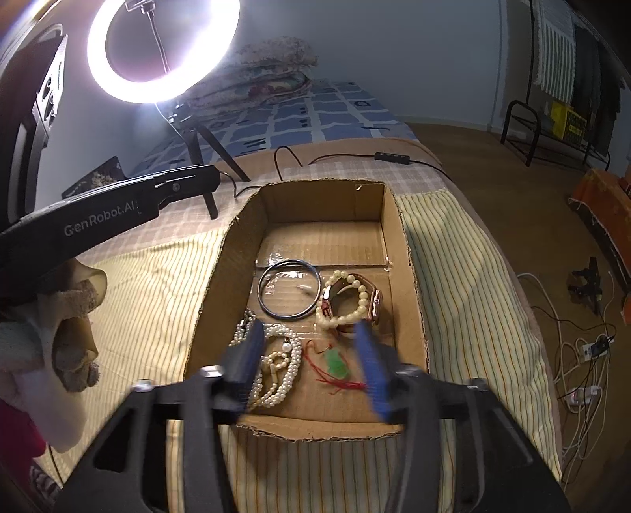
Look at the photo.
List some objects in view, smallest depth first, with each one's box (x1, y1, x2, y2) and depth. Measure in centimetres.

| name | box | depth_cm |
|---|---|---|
| green jade pendant | [324, 348, 349, 380] | 19.9 |
| white pearl necklace | [316, 270, 369, 328] | 20.5 |
| white pearl necklace | [229, 309, 302, 410] | 21.0 |
| black tripod | [125, 0, 250, 219] | 30.0 |
| cardboard box | [186, 179, 428, 440] | 31.4 |
| folded floral blanket | [185, 36, 317, 118] | 78.3 |

